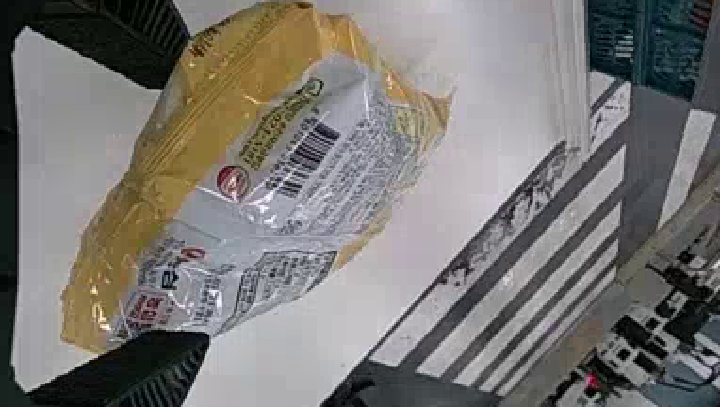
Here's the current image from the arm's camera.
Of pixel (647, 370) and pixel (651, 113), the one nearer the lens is pixel (651, 113).
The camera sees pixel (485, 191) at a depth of 0.5m.
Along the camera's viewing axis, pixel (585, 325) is 6.0m out.
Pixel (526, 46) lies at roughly 0.4m from the camera.
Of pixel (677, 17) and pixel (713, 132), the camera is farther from pixel (713, 132).
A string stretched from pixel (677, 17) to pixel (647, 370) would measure 9.7m.
